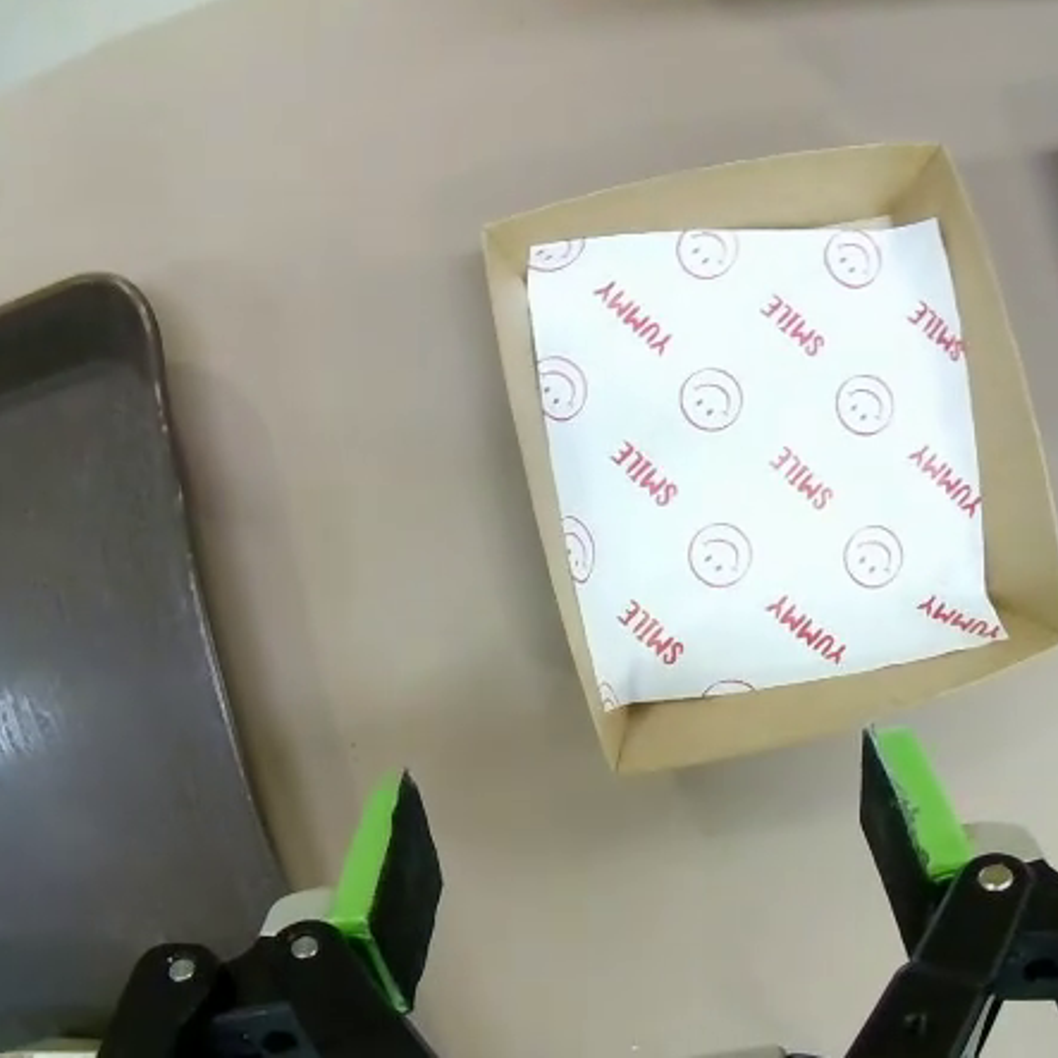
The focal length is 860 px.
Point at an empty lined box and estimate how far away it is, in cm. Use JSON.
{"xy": [770, 450], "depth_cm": 24.0}
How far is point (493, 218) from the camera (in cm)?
24.0
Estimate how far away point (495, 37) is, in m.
0.24
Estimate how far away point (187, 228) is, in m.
0.24
